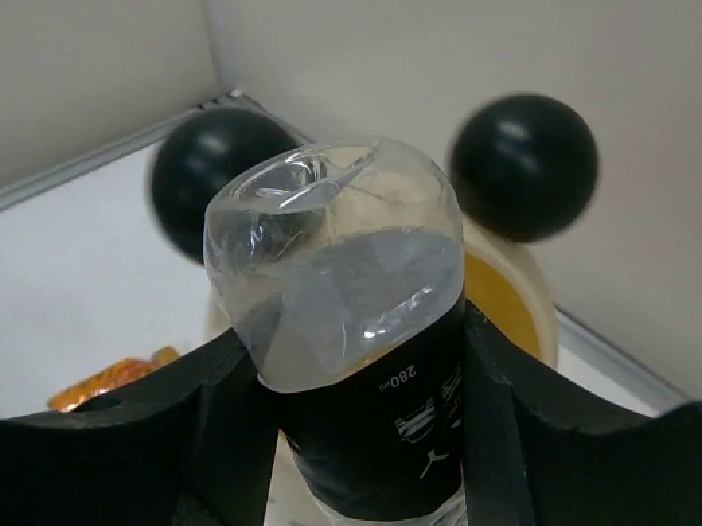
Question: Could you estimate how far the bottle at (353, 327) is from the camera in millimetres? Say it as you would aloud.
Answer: One hundred seven millimetres

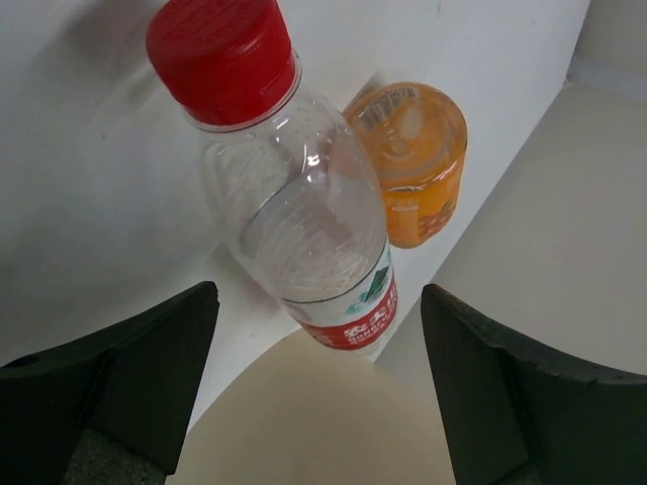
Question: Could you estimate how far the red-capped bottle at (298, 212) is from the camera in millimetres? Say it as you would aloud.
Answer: One hundred twenty-four millimetres

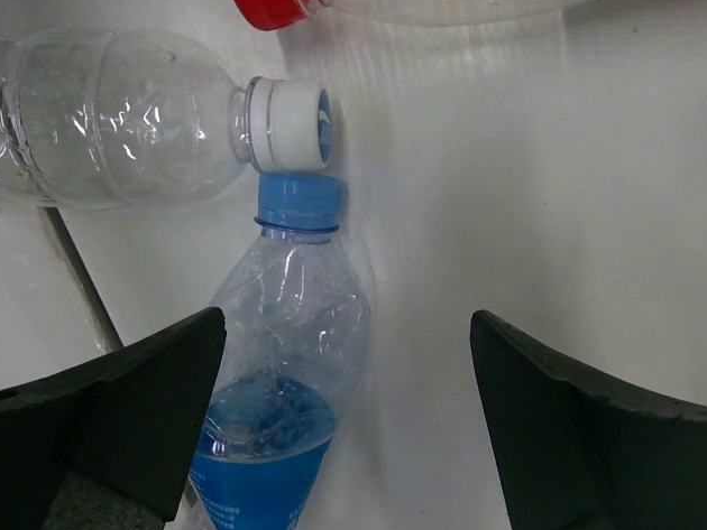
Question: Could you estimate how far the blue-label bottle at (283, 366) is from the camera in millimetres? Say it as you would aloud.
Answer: Two hundred four millimetres

